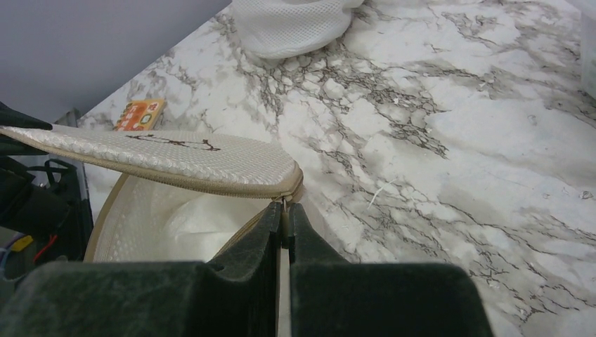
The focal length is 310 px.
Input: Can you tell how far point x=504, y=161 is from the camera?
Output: 26.5 cm
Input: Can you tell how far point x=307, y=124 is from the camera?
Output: 37.1 cm
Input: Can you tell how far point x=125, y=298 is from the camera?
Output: 3.2 cm
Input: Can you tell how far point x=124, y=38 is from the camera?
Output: 59.0 cm
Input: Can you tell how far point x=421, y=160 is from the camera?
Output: 29.4 cm
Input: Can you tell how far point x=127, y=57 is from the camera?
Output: 61.2 cm
